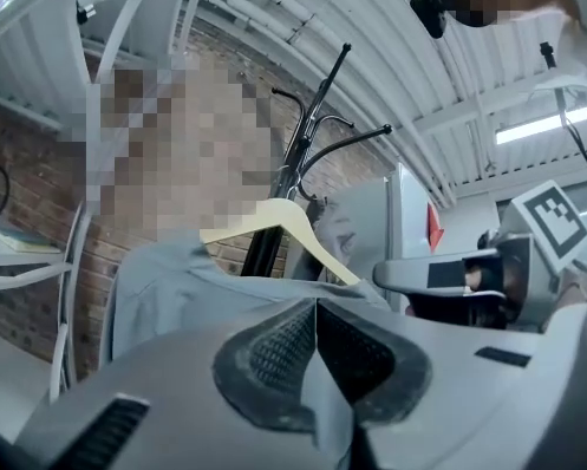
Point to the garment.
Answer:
[169, 284]

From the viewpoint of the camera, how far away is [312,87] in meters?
1.174

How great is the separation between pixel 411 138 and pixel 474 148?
4.102ft

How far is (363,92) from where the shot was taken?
3.527 feet

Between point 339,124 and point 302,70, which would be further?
point 339,124

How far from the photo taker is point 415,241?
1.510 ft

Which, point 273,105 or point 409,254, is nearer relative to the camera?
point 409,254

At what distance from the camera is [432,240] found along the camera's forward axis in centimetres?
54.2

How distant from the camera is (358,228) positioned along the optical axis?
1.822ft

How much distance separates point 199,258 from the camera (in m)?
0.249

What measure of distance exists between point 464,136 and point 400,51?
1416 mm

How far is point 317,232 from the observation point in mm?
395

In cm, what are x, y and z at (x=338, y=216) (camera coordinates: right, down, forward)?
(10.3, -4.1, 40.0)

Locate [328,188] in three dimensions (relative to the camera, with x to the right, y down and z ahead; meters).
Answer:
(0.241, -0.319, 1.175)

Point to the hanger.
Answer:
[286,215]

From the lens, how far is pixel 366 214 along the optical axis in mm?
541

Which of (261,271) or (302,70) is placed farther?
(302,70)

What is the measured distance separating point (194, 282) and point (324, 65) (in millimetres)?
1443

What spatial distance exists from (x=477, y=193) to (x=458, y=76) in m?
2.240
